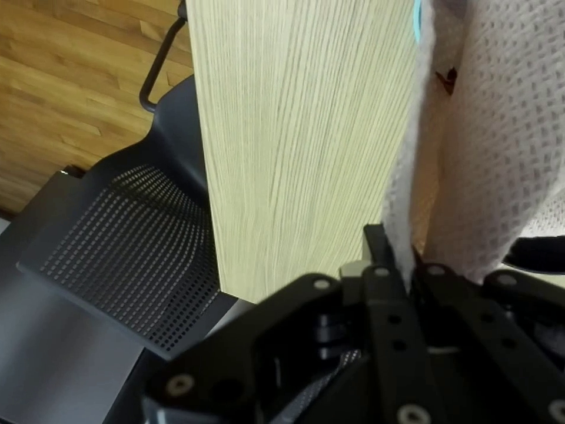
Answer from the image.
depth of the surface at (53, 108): 1922 mm
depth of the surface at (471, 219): 148 mm
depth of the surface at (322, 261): 672 mm
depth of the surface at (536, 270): 407 mm
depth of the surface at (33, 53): 1679 mm
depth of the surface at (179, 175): 1086 mm
